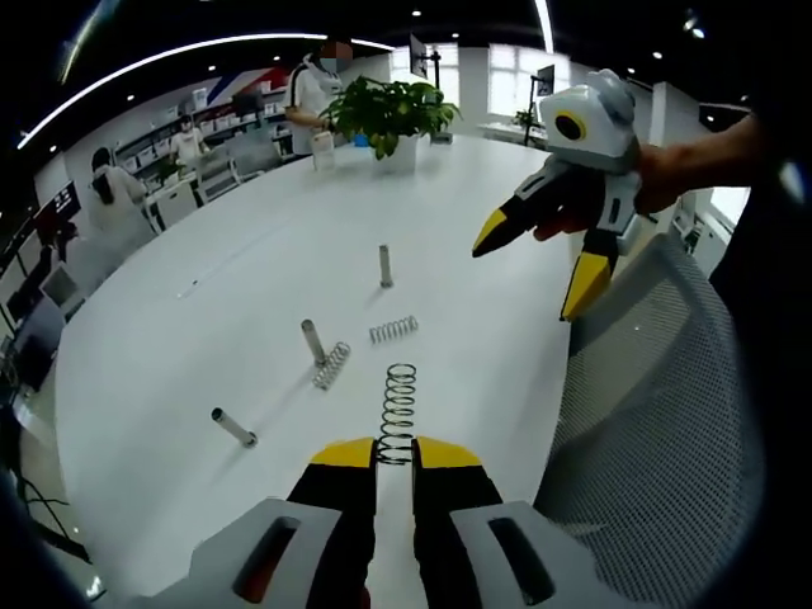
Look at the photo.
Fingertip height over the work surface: 9.9 centimetres
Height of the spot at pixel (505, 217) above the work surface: 12.9 centimetres
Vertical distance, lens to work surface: 22.2 centimetres
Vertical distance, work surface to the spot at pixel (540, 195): 15.4 centimetres
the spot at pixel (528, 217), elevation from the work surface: 13.2 centimetres
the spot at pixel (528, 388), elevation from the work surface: 0.0 centimetres
